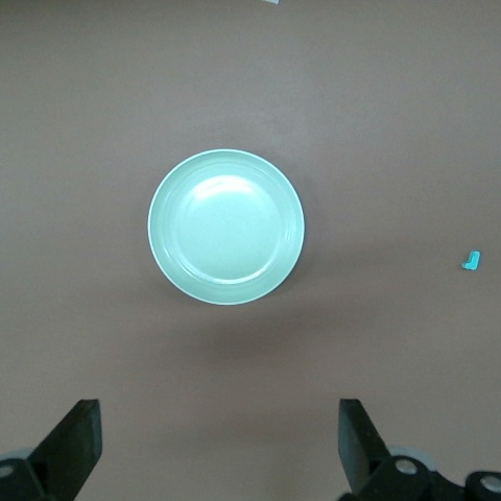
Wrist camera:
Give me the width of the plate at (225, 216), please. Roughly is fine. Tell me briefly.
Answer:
I'd estimate 20 centimetres.
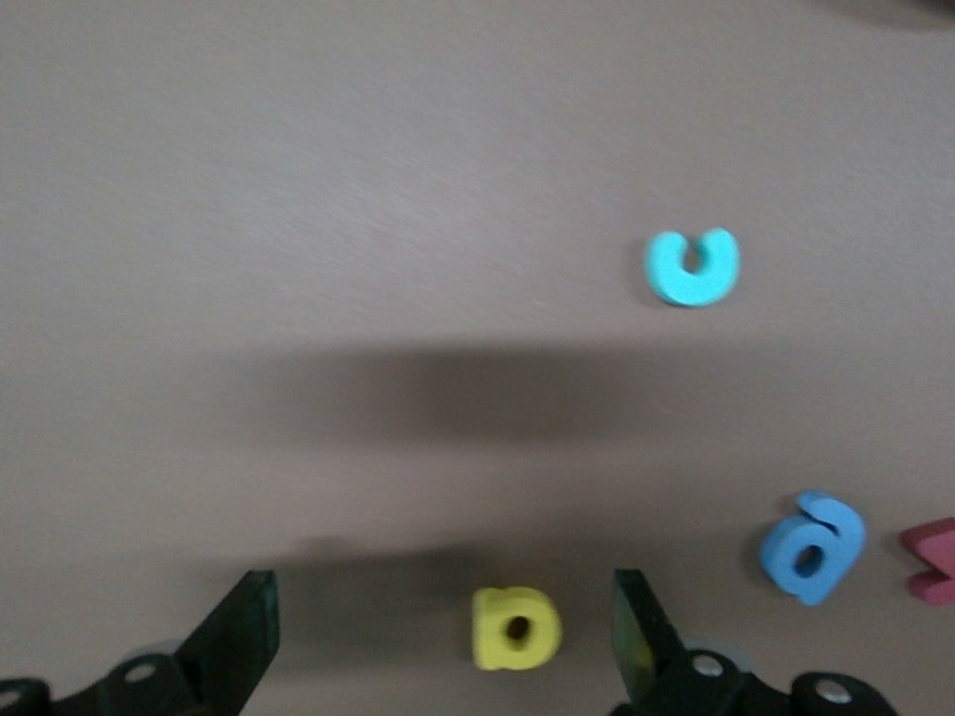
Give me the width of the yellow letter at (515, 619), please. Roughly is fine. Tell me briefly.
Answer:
I'd estimate 3 centimetres.
